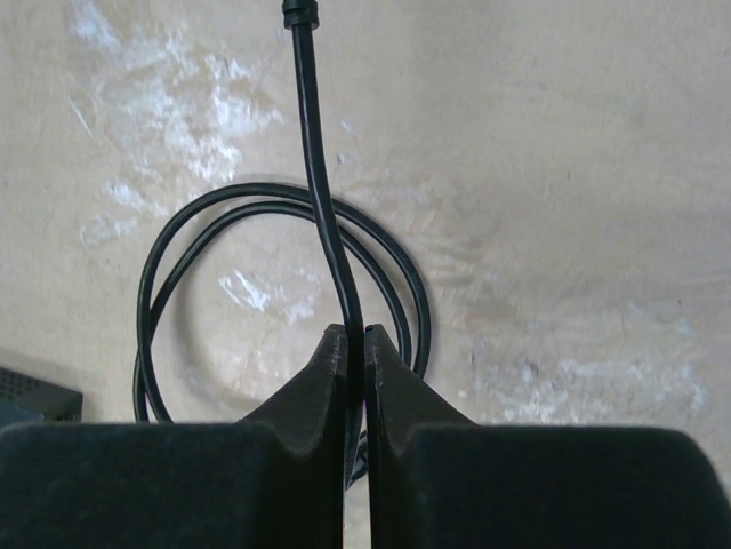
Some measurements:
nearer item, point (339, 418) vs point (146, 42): point (339, 418)
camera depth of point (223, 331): 9.0 in
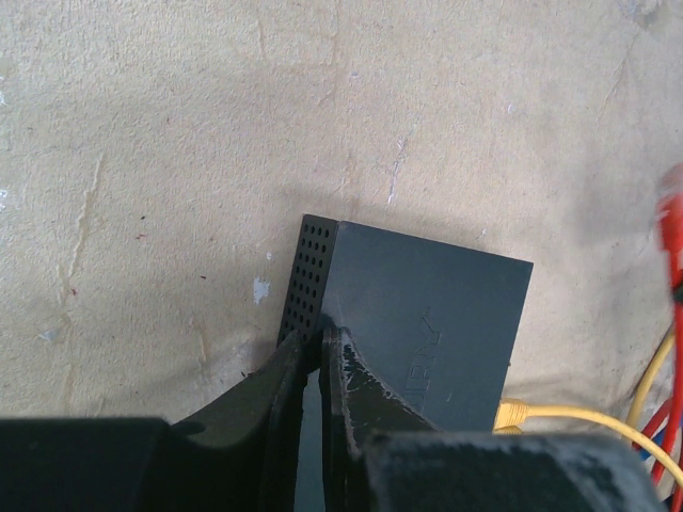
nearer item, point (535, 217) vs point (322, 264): point (322, 264)
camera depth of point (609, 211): 10.3 in
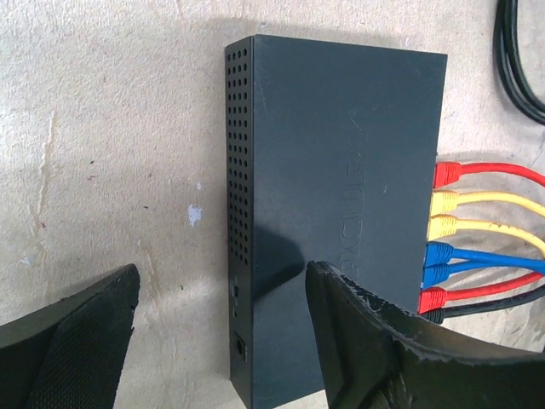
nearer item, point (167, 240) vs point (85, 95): point (85, 95)
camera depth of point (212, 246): 6.4 in
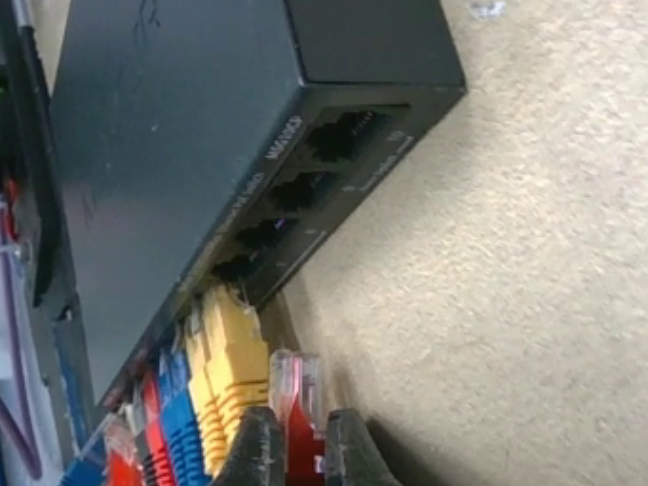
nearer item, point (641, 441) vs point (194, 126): point (641, 441)
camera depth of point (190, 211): 5.7 in
